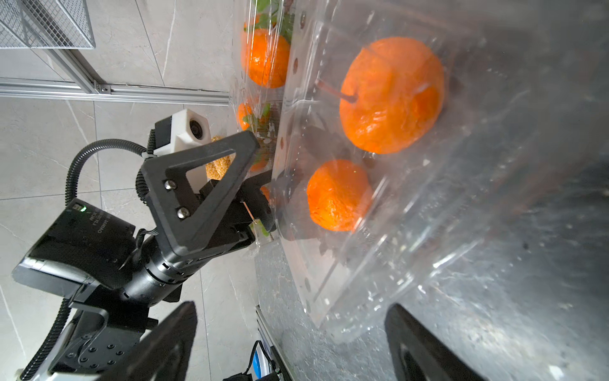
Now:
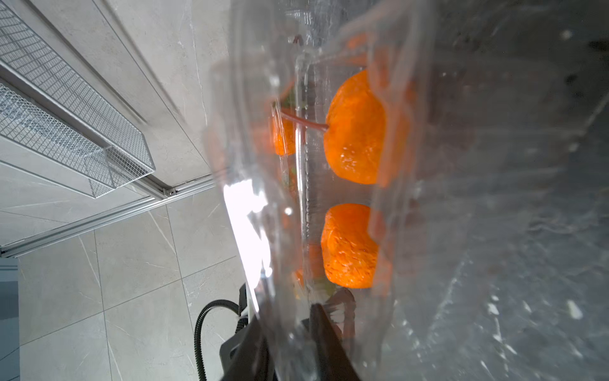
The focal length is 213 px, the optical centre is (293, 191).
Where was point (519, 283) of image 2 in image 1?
[424, 222]
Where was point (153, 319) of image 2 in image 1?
hidden
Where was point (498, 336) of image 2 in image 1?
[395, 262]
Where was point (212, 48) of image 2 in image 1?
out of view
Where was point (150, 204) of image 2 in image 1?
[71, 93]
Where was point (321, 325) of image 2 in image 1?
on the gripper
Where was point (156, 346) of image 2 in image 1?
hidden
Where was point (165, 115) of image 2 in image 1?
out of view
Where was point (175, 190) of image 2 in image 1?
[110, 89]
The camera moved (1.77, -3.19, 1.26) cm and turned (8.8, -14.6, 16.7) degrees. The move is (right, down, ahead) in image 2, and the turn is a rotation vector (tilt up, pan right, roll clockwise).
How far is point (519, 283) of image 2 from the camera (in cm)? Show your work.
Match in image 1: (424, 222)
Lens distortion: small
With the camera's turn undone = (424, 222) rotated by (-8.8, 14.6, -16.7) degrees = (529, 208)
Shift in y = 208 - 283 = -75 px
Pixels from centre = 208 - 191 = 17 px
Depth = (focal length · move down - pixels from centre · move ahead) / shift = (213 · (-3.19) - 17 · 1.26) / (-75) = (-679.47 - 21.42) / (-75) = -700.89 / (-75) = 9.3 cm
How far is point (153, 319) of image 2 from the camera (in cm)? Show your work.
Match in image 1: hidden, so can't triangulate
Estimated depth ≈ 69.9 cm
